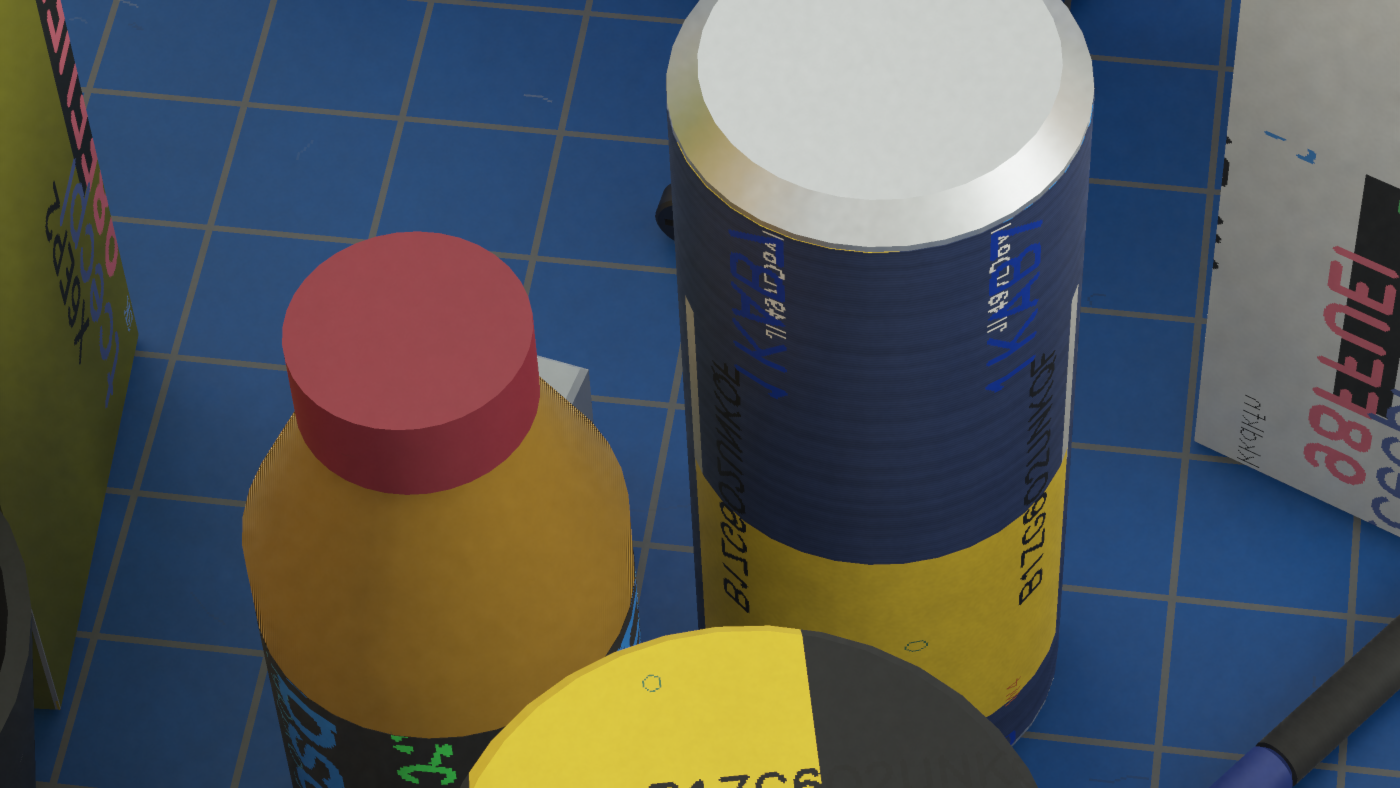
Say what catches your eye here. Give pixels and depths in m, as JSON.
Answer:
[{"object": "bottle", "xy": [426, 520], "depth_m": 0.492}]

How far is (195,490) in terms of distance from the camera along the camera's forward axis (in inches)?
24.90

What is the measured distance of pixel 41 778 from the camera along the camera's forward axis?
602 mm

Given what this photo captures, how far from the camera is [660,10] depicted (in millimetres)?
689

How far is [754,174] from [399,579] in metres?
0.07

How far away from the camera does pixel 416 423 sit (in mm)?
478

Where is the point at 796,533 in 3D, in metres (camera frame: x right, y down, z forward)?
(0.013, 0.019, 0.542)

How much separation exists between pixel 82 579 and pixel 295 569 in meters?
0.12

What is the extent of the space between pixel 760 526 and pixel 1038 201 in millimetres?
73

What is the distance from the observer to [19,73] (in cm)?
56.6

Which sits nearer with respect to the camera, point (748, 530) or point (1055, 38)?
point (1055, 38)

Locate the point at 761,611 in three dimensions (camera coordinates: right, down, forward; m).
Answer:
(0.008, 0.030, 0.563)

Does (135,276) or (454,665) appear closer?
(454,665)

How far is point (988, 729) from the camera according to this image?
1.400 feet

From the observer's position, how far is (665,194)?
2.142 ft

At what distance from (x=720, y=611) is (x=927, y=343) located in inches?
3.24

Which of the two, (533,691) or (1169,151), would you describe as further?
(1169,151)

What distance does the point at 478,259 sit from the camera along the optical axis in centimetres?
49.2
